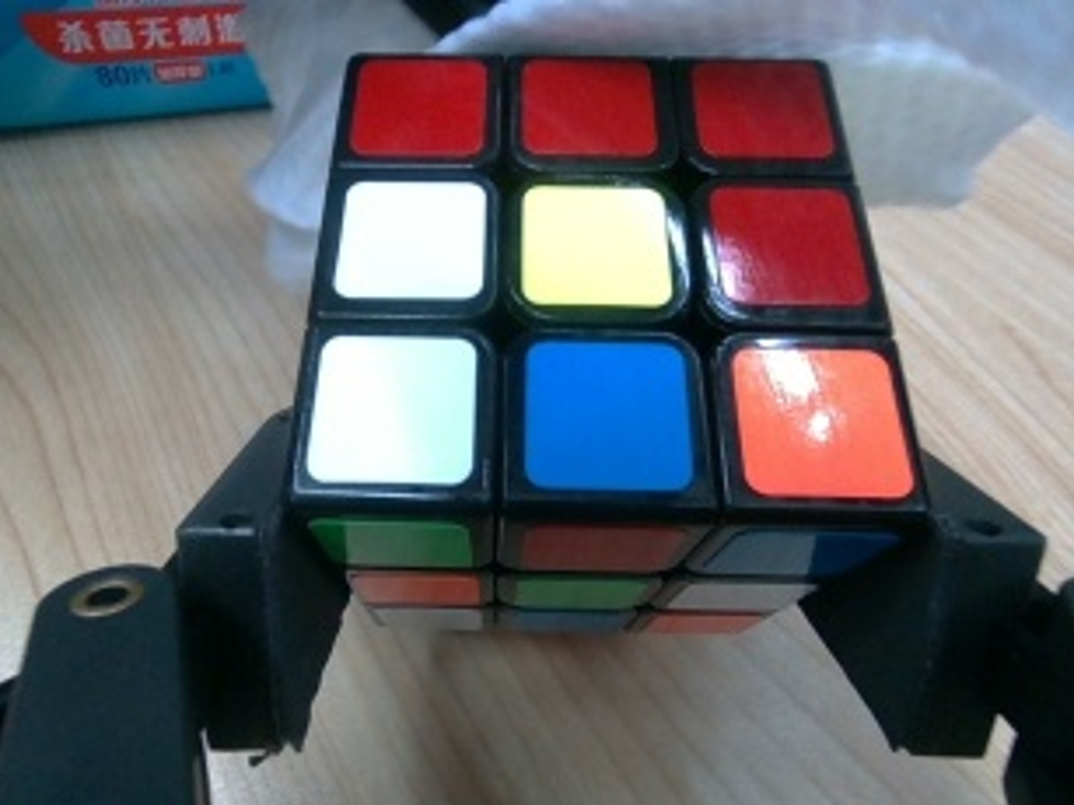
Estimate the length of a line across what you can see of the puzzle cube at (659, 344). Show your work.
Real span ≈ 4.8 cm
Edges: (306, 344), (890, 344)
Span in the image = 890 − 306 = 584 px
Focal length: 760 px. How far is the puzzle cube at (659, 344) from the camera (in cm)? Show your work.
Depth = focal length × real span ÷ span in the image = 760 × 4.8 ÷ 584 = 6.2 cm
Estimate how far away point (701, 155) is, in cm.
7.1
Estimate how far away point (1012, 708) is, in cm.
6.3
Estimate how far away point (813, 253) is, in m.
0.067
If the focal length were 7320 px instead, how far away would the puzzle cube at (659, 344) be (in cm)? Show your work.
Depth = focal length × real span ÷ span in the image = 7320 × 4.8 ÷ 584 = 60.2 cm
